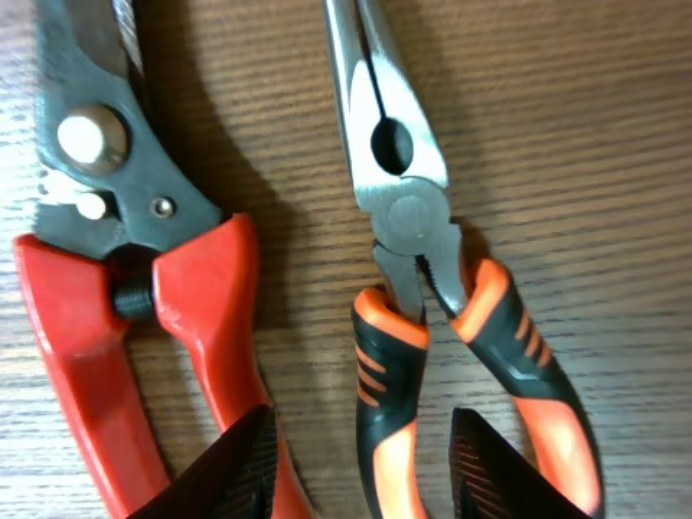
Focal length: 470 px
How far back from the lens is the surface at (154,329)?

about 0.118 m

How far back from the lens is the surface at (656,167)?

about 0.103 m

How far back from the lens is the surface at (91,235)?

about 0.100 m

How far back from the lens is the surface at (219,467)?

about 0.067 m

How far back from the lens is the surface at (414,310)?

about 0.098 m

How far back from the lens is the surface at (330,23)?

about 0.089 m

